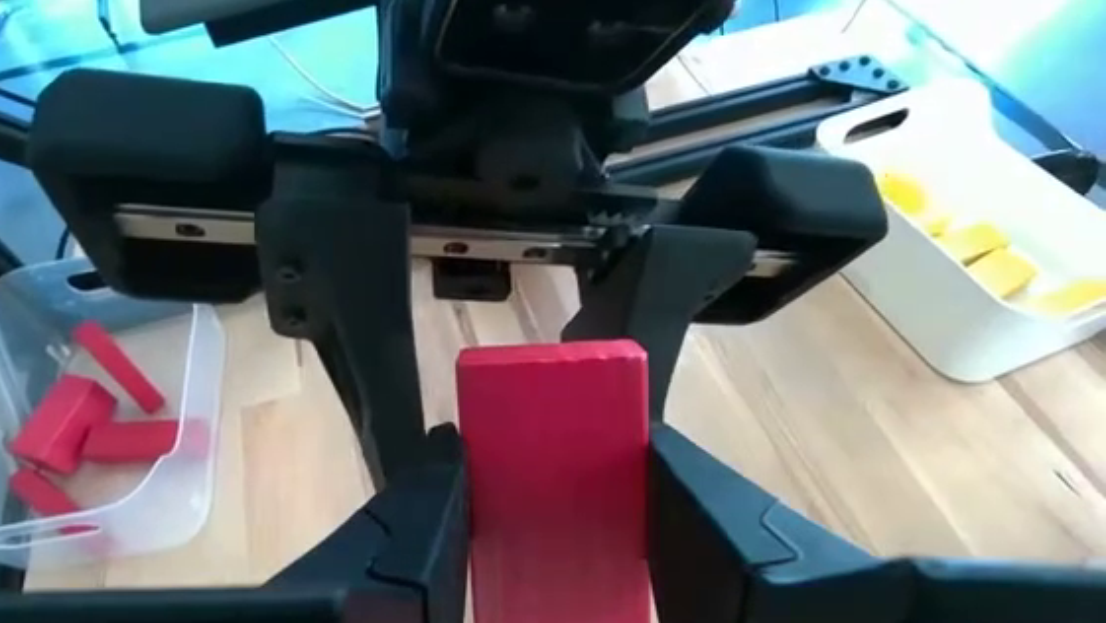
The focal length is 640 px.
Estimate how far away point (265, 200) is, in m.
0.12
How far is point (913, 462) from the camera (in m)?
0.39
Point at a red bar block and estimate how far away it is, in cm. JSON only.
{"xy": [77, 403], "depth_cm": 42.6}
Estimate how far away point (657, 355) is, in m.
0.14
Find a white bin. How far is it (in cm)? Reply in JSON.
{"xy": [144, 501], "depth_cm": 34.7}
